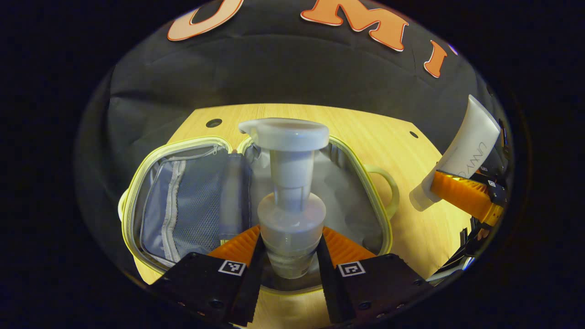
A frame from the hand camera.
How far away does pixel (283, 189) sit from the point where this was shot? Approximately 81 mm.
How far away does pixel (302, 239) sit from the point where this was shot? Approximately 88 mm.
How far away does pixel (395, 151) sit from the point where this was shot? Approximately 415 mm.
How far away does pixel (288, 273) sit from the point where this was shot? Approximately 126 mm.
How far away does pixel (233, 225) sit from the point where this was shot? Approximately 161 mm.
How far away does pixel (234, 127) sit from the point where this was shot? Approximately 419 mm.
